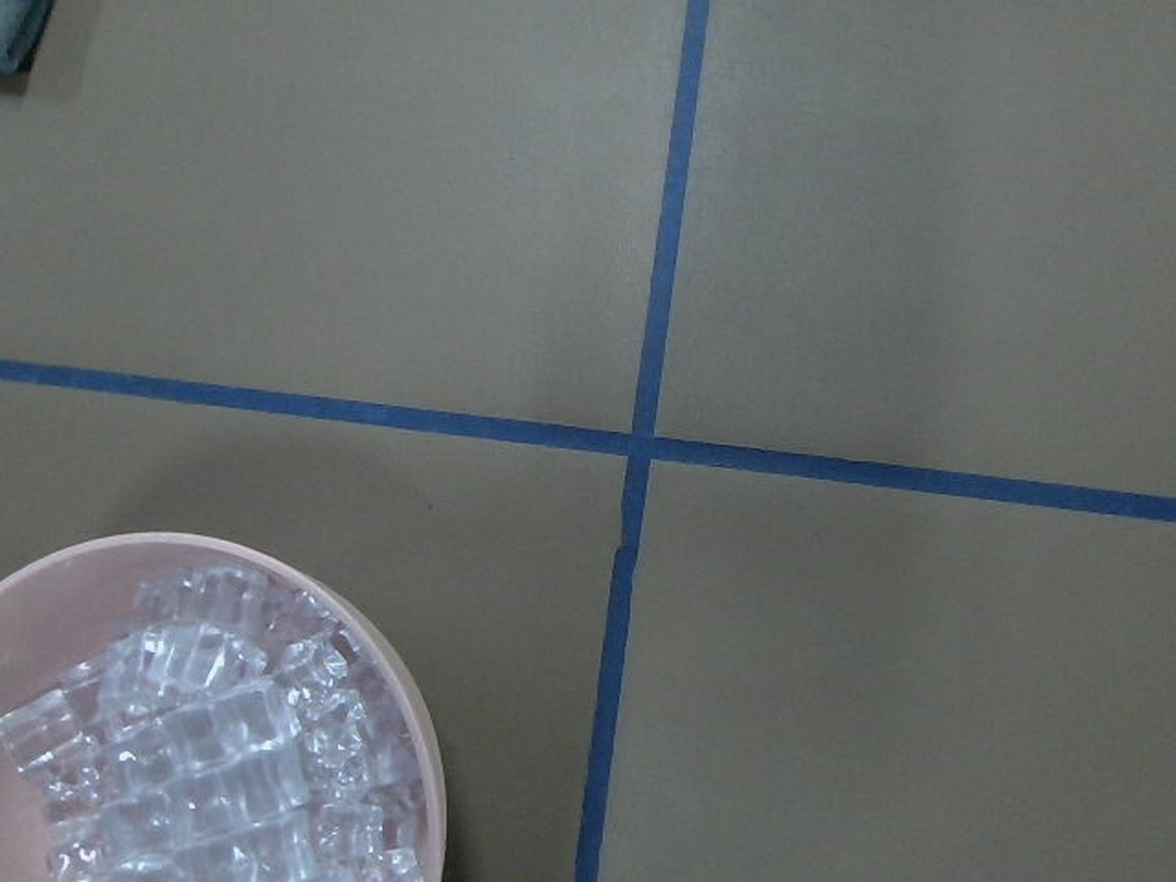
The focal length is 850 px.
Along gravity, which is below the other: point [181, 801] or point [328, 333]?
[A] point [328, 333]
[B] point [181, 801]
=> [A]
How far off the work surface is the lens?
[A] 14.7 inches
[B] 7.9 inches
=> [A]
